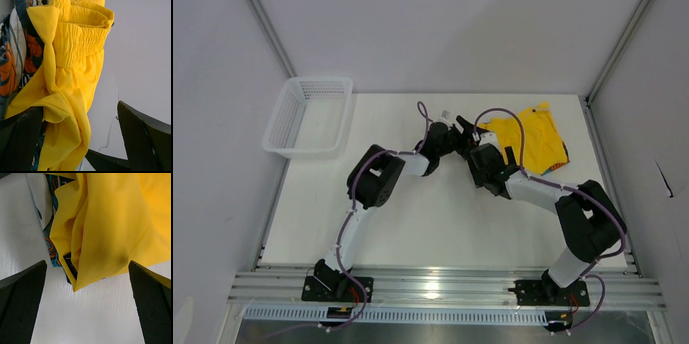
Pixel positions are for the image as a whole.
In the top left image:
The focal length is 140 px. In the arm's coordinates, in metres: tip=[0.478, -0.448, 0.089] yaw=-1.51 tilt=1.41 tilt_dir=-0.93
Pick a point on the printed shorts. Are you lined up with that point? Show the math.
Printed shorts: at (5, 71)
Spot straight below the gripper: (65, 100)
Gap right in the picture: about -0.049 m
Gap up in the picture: about 0.041 m
Picture right, in the arm's axes = (cos(yaw), sin(yaw)) = (cos(-1.51), sin(-1.51)) = (0.061, -0.998)
Picture up, in the arm's axes = (-sin(yaw), cos(yaw)) = (0.998, 0.061)
Move = gap right * picture right + gap up * picture up = -0.049 * (0.061, -0.998) + 0.041 * (0.998, 0.061) = (0.038, 0.051) m
Target = tip + move = (0.478, -0.448) + (0.038, 0.051) = (0.516, -0.397) m
Length of the move = sqrt(0.038^2 + 0.051^2) = 0.064 m
Lined up (within 0.02 m)? 0.064 >= 0.02, so no
